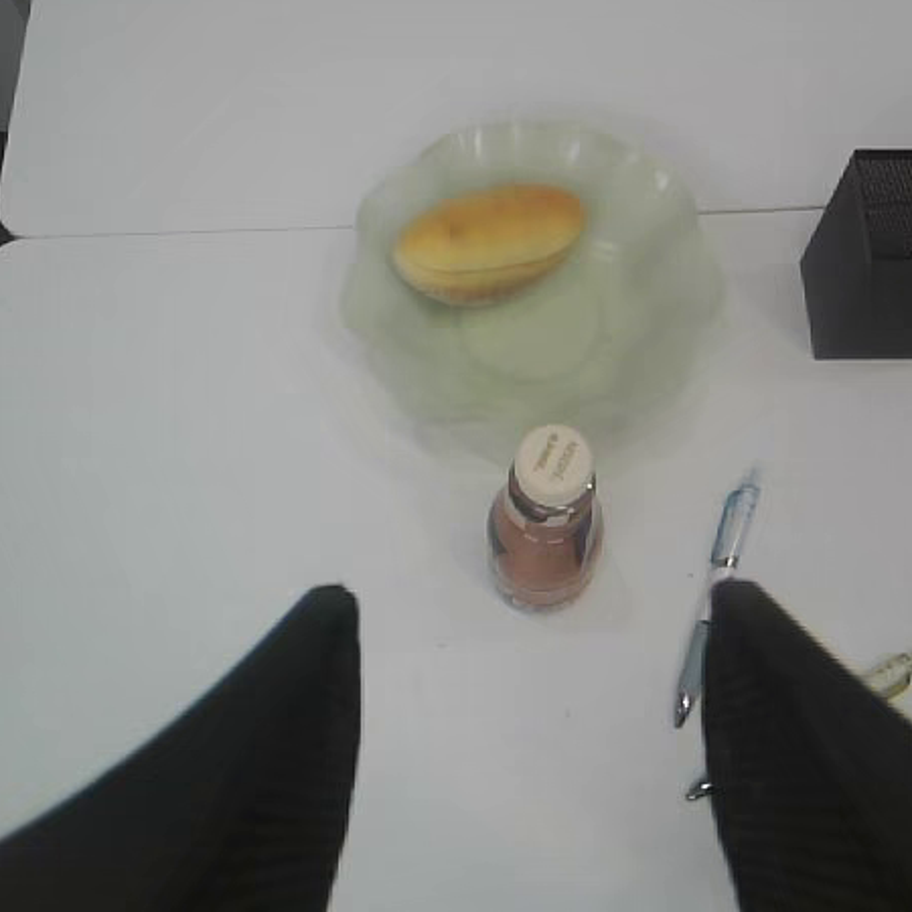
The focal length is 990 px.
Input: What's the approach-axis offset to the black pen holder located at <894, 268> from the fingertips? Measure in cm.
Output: 40.1 centimetres.
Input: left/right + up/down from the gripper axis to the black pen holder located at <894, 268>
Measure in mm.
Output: 188 millimetres to the right and 52 millimetres down.
